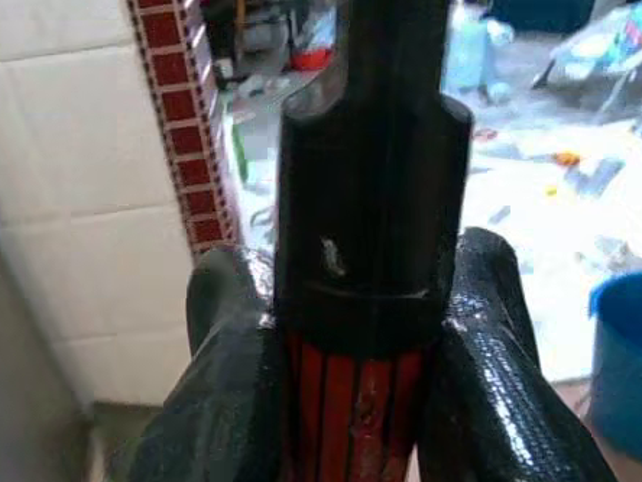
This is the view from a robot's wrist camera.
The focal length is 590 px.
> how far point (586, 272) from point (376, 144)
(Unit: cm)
roughly 150.6 centimetres
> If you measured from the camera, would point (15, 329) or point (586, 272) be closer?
point (15, 329)
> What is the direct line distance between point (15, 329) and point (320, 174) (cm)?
roughly 91.7 centimetres
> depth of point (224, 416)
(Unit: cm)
roughly 6.1 centimetres
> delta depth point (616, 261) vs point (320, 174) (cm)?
roughly 137.3 centimetres
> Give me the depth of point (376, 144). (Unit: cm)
roughly 6.3 centimetres
